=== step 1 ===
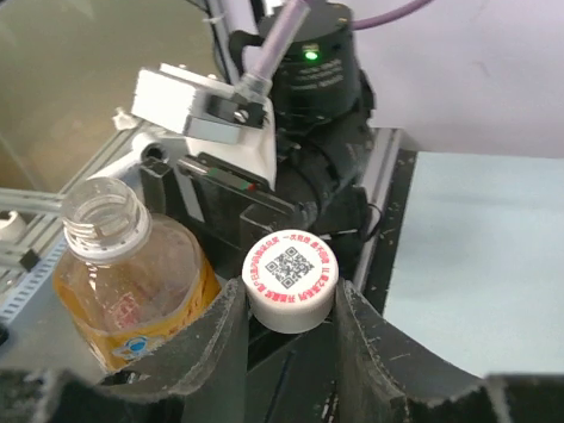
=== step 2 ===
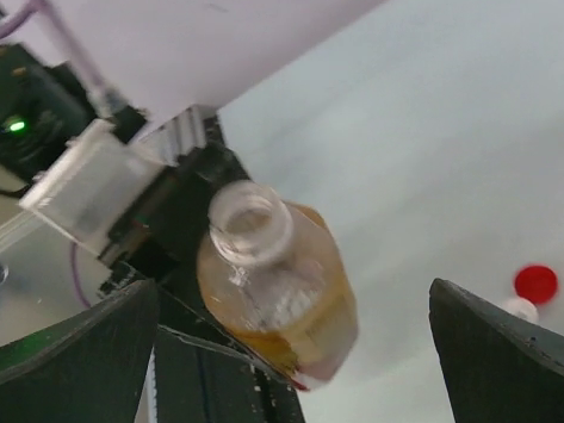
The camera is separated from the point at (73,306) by 66.2 cm.
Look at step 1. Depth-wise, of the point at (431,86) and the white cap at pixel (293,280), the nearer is the white cap at pixel (293,280).
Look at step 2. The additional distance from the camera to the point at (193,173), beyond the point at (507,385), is 16.0 cm.
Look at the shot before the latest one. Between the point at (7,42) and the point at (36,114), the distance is 21.8 cm.
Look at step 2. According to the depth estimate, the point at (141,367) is 13.1 cm from the camera.
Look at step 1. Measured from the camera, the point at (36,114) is 143.7 cm away.
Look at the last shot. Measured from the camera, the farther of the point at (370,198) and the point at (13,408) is the point at (370,198).
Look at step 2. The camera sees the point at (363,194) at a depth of 52.0 cm.
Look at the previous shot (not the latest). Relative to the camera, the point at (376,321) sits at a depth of 10.2 cm.
